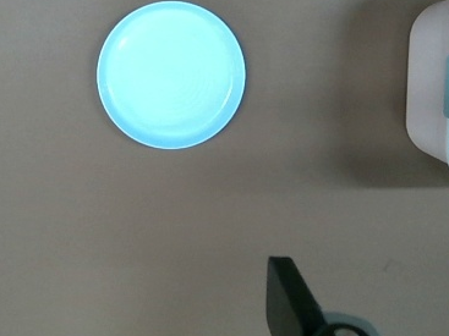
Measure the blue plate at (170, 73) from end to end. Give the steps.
Physical size ≈ 18.6 cm
Edge pixels: (97, 75), (245, 75)
Size in pixels = 245 - 97 = 148 px
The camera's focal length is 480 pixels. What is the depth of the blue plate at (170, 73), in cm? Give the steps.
Depth = focal length × physical size / size in pixels = 480 × 18.6 / 148 = 60.3 cm
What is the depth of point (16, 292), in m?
0.643
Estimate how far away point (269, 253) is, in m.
0.640
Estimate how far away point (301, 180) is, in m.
0.630
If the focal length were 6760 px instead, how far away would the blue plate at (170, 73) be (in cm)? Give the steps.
Depth = focal length × physical size / size in pixels = 6760 × 18.6 / 148 = 849.6 cm
